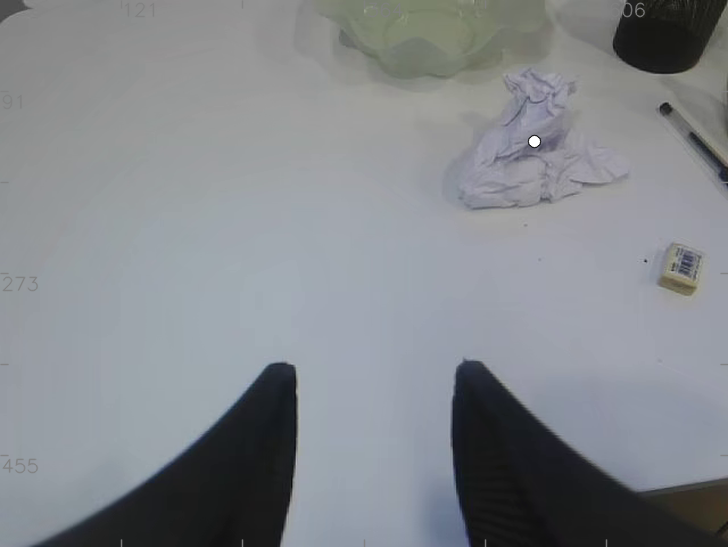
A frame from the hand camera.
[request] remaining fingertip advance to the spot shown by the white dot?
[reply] About 319 millimeters.
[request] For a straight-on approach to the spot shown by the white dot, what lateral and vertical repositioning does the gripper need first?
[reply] Right 123 millimeters / up 1 millimeter.
